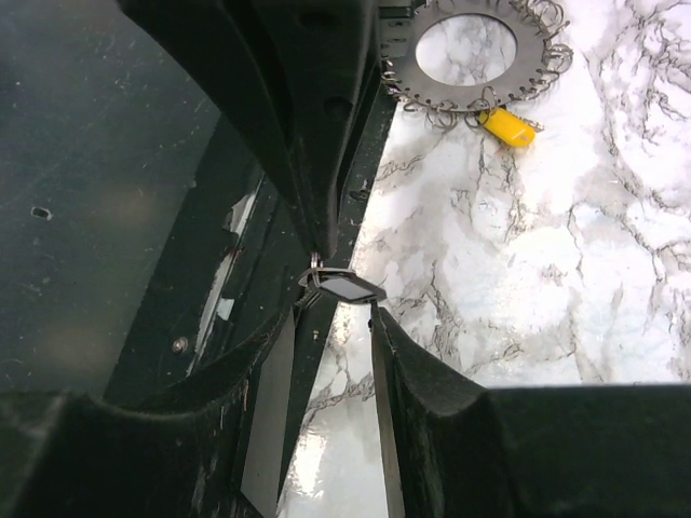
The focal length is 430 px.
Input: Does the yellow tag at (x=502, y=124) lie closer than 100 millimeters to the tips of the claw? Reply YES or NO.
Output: NO.
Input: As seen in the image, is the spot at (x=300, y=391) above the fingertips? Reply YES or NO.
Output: NO.
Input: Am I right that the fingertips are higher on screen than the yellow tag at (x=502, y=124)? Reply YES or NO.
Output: NO.
